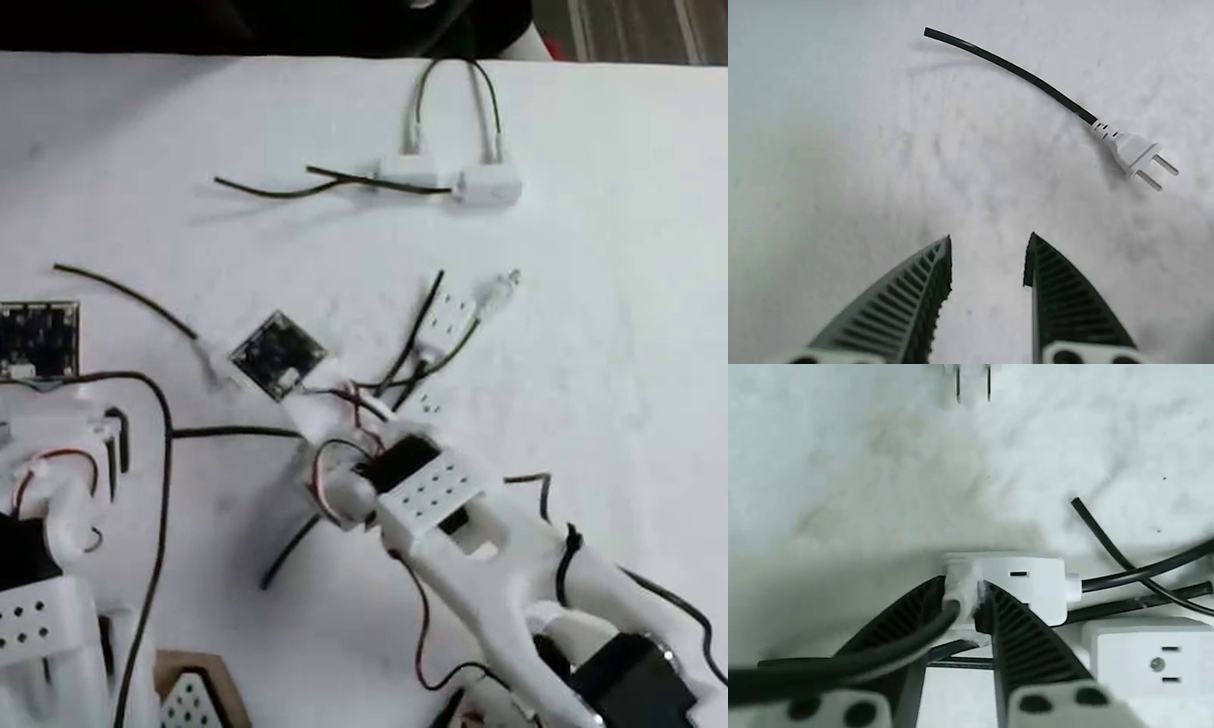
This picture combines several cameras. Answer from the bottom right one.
<question>Say which is nearer to the lens: point (1094, 716) or point (989, 513).
A: point (1094, 716)
B: point (989, 513)</question>
<answer>A</answer>
<question>Please tell me the depth of the white outlet socket at (1021, 588) as seen from the camera.
A: 736 mm
B: 135 mm
C: 238 mm
D: 418 mm</question>
<answer>B</answer>
<question>Can you tell if point (873, 469) is more than 80 mm away from the camera?
A: No
B: Yes</question>
<answer>B</answer>
<question>Determine whether point (873, 432) is located at a distance greater than 63 mm from the camera.
A: Yes
B: No</question>
<answer>A</answer>
<question>Point (962, 442): less than 400 mm from camera?
A: Yes
B: No</question>
<answer>A</answer>
